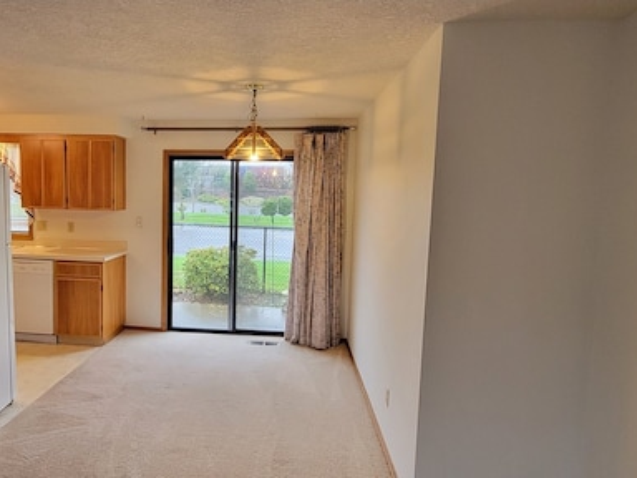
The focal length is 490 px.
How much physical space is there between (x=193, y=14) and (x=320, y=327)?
3.52m

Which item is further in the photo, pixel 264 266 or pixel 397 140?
pixel 264 266

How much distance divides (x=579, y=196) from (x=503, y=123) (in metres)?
0.44

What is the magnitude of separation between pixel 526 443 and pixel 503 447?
0.10m

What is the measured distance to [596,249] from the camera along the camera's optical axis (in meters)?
2.28

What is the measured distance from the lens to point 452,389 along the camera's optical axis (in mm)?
2321

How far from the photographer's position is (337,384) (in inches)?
160

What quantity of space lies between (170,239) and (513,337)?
146 inches

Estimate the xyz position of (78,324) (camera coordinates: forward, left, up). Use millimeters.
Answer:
(4489, 2330, -834)

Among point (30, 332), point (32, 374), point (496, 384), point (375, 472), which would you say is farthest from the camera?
point (30, 332)

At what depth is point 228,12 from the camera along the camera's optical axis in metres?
1.93

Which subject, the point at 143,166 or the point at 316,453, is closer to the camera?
the point at 316,453

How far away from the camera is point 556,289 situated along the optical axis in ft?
7.56

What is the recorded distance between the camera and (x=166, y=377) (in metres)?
3.88

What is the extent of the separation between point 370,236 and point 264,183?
1.62 metres

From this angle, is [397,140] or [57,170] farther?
[57,170]

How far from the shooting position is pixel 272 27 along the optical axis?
6.99ft

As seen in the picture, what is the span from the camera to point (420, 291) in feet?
7.77

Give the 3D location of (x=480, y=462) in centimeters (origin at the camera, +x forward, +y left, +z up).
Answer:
(236, -70, -100)

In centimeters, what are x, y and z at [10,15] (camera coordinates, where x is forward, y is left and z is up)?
(185, 126, 92)

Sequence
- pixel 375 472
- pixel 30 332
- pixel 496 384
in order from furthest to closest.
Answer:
pixel 30 332
pixel 375 472
pixel 496 384

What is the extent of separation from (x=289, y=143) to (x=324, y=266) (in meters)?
1.28

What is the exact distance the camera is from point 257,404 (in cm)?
355
